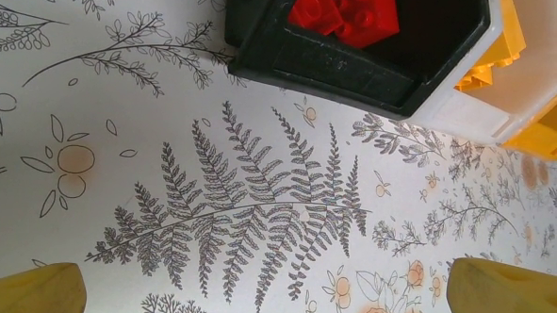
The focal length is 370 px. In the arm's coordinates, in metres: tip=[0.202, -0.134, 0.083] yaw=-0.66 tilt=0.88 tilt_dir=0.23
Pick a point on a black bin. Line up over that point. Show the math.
Black bin: pixel (331, 72)
Where the gripper would land: (159, 254)
Error right in the picture ~ 0.065 m
Error up in the picture ~ 0.081 m
Picture right, in the arm's axes = (cos(yaw), sin(yaw)) = (cos(-0.66), sin(-0.66)) = (0.790, -0.613)
Picture up, in the arm's axes = (-sin(yaw), cos(yaw)) = (0.613, 0.790)
Move = error right * picture right + error up * picture up = 0.065 * (0.790, -0.613) + 0.081 * (0.613, 0.790) = (0.101, 0.024) m
Goal = tip + move = (0.202, -0.134) + (0.101, 0.024) = (0.303, -0.110) m
Length of the move = sqrt(0.101**2 + 0.024**2) = 0.104 m
Lined up already (within 0.02 m)? 0.104 >= 0.02, so no
